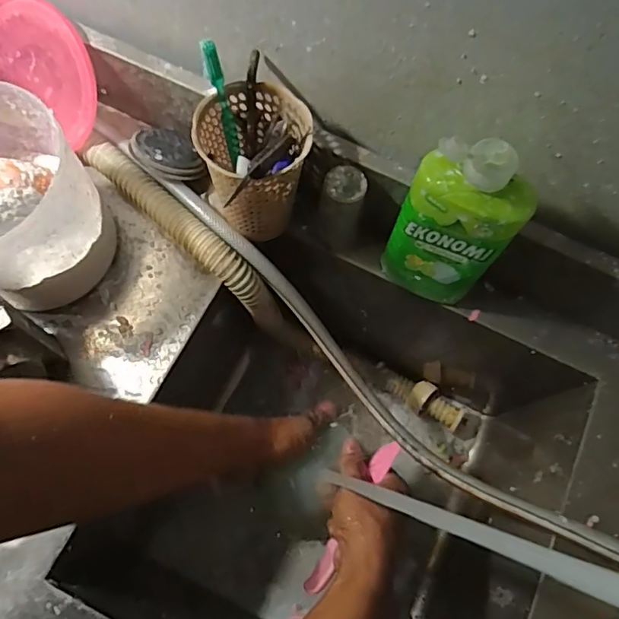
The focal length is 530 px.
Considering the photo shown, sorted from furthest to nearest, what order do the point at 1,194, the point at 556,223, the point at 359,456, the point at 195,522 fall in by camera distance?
1. the point at 195,522
2. the point at 359,456
3. the point at 556,223
4. the point at 1,194

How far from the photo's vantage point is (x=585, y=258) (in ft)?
1.580

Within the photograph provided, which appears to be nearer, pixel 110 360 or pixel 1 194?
pixel 1 194

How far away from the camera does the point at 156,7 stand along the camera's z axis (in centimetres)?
49.8

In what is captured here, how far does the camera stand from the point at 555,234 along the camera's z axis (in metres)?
0.485

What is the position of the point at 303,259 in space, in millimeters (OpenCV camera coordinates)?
(-8, -62, 657)

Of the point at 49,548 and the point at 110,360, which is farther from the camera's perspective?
the point at 110,360

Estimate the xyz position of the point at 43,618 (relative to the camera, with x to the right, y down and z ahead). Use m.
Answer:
(-0.227, 0.265, 0.452)

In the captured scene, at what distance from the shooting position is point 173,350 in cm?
53.4

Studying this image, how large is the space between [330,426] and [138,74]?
42.1cm

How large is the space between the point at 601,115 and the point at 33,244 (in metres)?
0.451

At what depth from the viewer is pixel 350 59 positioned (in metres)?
0.448

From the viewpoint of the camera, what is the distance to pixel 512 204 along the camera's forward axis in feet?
1.324

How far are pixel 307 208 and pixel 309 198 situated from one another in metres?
0.012

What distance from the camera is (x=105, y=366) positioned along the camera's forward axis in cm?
52.9

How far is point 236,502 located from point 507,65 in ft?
2.139

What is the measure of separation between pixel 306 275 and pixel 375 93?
0.887 feet

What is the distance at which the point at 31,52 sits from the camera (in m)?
0.550

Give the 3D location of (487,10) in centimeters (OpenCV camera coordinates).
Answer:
(12.0, -20.1, 35.4)

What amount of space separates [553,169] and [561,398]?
28.6 cm

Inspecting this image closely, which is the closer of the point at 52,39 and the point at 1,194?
the point at 1,194

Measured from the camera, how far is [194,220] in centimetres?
54.6

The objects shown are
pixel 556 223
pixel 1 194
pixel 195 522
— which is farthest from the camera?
pixel 195 522
